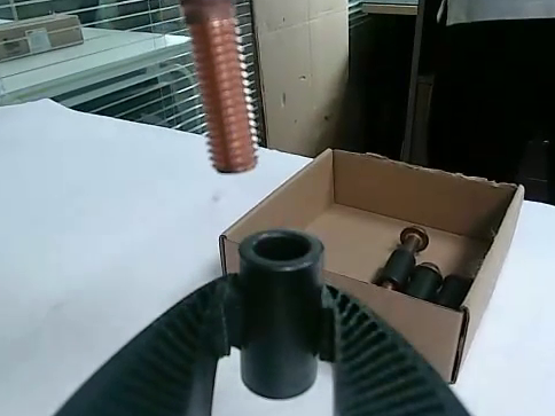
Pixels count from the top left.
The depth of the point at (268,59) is 1200 mm.
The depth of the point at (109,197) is 476 mm.
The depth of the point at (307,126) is 1443 mm.
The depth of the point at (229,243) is 322 mm.
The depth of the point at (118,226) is 430 mm.
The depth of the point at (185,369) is 100 mm.
